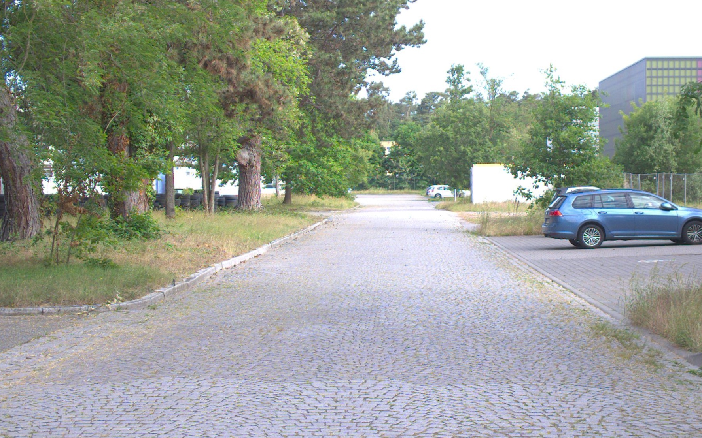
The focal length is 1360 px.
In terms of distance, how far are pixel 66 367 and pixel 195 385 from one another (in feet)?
7.30

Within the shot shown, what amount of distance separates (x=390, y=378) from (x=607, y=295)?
10.3m

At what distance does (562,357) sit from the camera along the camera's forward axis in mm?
12485

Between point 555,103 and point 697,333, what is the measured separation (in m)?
33.6

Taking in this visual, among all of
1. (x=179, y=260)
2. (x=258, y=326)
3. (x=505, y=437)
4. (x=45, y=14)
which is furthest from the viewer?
(x=179, y=260)

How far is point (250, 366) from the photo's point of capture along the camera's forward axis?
11.6m

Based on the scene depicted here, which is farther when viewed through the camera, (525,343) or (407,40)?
(407,40)

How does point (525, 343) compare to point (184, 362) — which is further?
point (525, 343)

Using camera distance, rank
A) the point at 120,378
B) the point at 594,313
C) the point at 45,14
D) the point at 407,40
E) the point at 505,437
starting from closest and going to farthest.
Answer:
1. the point at 505,437
2. the point at 120,378
3. the point at 45,14
4. the point at 594,313
5. the point at 407,40

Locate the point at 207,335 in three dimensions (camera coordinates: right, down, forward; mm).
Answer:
(-1527, 1239, 14467)

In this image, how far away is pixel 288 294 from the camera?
19.8 meters

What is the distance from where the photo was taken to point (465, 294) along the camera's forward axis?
19.7 meters

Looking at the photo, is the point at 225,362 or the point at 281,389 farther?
the point at 225,362

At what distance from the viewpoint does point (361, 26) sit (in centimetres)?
4968

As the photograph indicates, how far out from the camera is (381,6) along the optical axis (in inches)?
1928

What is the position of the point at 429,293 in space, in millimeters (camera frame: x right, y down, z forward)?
(1141, 1077, 19738)

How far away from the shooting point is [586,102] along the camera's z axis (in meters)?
44.9

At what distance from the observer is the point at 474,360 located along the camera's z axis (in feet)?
39.4

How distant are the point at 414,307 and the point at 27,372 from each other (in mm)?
6466

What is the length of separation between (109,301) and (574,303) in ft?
21.1

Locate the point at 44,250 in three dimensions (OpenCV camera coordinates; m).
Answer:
(-5.80, 0.58, 25.60)

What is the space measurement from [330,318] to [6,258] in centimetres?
993

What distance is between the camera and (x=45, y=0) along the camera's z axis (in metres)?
16.4
